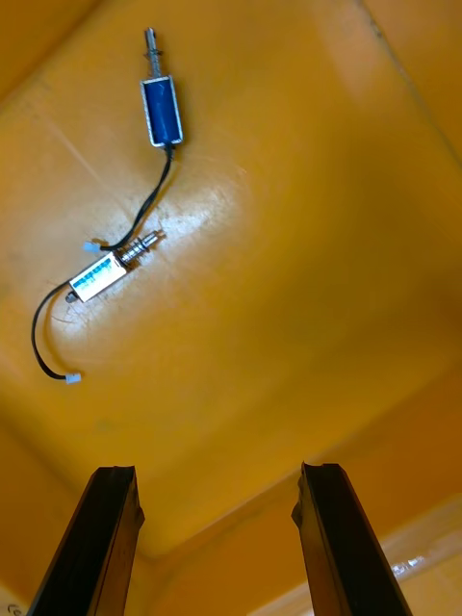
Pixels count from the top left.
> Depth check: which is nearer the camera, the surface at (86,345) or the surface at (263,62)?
The surface at (263,62).
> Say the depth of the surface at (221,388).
9.0 inches.
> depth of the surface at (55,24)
6.8 inches.
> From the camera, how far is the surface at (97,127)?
7.6 inches.
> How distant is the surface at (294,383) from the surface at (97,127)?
7.0 inches.
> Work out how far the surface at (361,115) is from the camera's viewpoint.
7.5 inches.
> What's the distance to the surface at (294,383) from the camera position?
8.9 inches.
